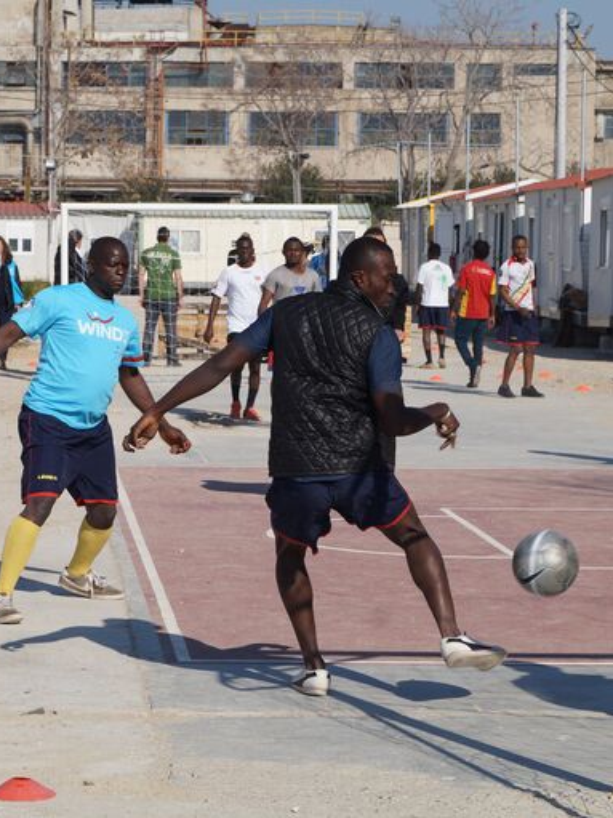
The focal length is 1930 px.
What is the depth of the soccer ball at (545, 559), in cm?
725.4
